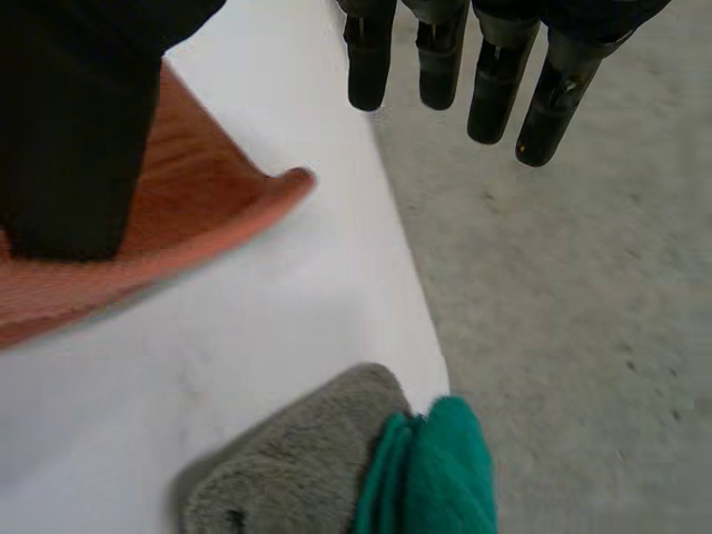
Input: Need depth of the surface at <464, 428> from the camera. Give it in millimeters.
Output: 256
Input: Could you estimate how far the surface at <304, 386> is from the camera, in millimeters?
Output: 267
Input: Work out how far the surface at <401, 227> is from the surface at <304, 386>. Give it in millimeters.
Output: 309
Input: Can you tell how far the surface at <119, 318> is from the camera, in millimeters?
Output: 168
